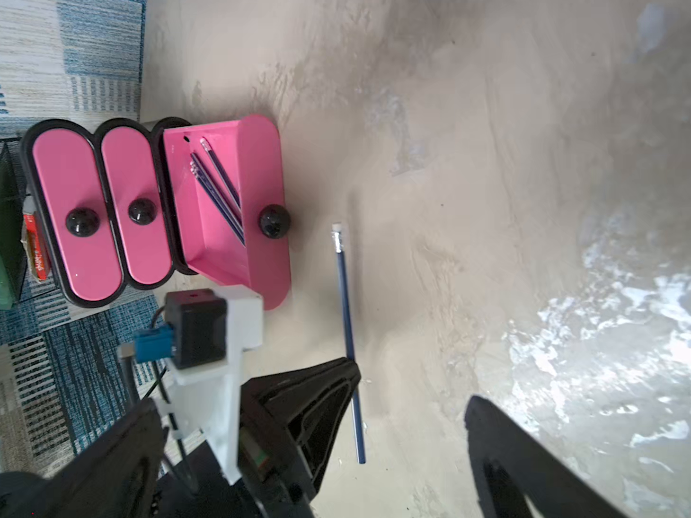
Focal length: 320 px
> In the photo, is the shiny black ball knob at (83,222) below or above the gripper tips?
The shiny black ball knob at (83,222) appears above the gripper tips in the photo.
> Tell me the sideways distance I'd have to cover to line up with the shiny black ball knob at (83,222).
Estimate: 24.2 centimetres to the left.
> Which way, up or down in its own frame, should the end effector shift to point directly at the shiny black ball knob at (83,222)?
The gripper should go down.
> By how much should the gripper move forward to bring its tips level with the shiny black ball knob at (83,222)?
Around 23.9 centimetres forward.
